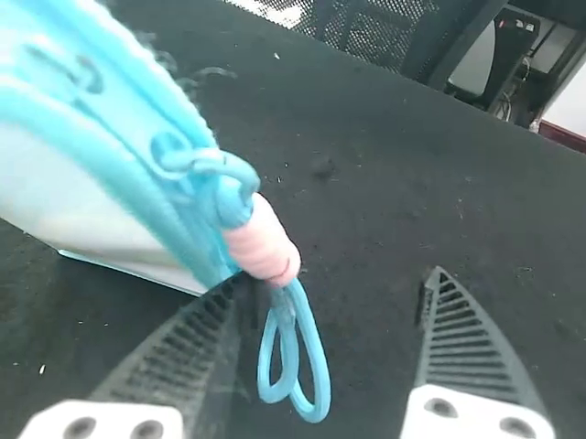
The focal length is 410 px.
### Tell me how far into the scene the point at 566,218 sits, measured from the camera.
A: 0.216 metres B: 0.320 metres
B

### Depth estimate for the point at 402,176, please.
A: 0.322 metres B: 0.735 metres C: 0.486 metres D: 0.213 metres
A

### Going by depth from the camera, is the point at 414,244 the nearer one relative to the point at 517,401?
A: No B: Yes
A

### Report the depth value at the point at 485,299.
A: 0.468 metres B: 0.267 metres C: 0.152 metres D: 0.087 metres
B

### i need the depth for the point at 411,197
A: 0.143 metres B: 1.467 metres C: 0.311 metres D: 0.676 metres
C

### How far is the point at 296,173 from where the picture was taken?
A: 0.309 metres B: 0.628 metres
A

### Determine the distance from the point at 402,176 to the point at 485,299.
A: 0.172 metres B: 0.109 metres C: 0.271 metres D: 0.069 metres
B

